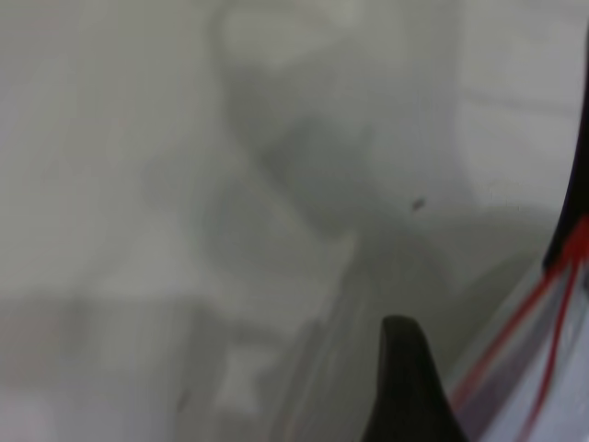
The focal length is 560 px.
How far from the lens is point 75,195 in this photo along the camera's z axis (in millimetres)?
243

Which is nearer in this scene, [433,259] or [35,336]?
[35,336]

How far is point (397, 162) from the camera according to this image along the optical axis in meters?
0.29

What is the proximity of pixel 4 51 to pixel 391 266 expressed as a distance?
7.95 inches

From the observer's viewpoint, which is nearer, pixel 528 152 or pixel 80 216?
pixel 80 216

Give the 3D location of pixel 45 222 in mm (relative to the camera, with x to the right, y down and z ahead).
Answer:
(-106, -2, 237)

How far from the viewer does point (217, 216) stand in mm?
259

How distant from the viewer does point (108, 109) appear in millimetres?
254

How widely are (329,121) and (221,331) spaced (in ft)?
0.39

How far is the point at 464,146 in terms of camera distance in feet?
1.02

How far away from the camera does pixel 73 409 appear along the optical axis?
22.6 centimetres

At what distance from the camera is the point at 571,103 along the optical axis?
34.0 cm

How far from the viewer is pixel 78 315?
0.23 m

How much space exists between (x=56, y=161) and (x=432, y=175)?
183mm

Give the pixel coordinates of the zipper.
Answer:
(555,348)

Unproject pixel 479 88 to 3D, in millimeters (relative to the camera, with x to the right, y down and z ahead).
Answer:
(101, -79, 321)

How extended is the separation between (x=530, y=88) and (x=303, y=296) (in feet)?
0.61
